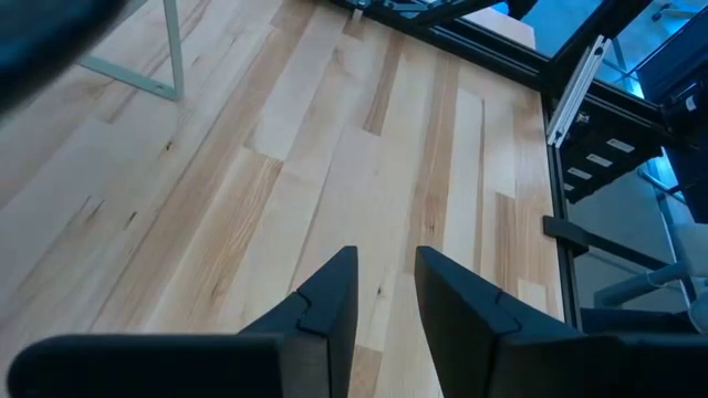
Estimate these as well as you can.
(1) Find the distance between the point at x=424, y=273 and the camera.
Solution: about 10cm
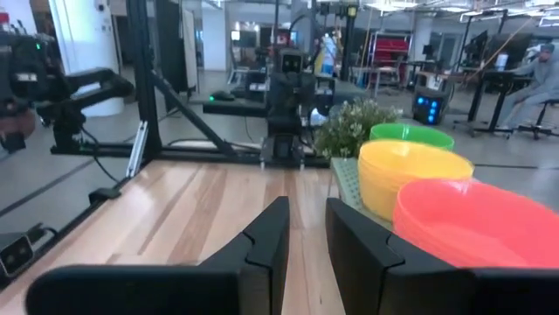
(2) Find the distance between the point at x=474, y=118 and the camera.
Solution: about 403cm
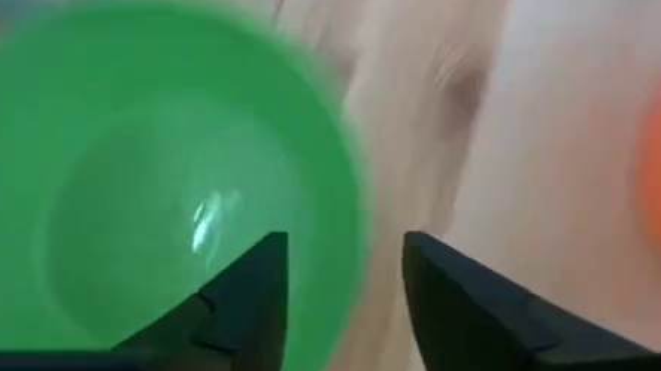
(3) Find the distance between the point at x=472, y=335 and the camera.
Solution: about 7cm
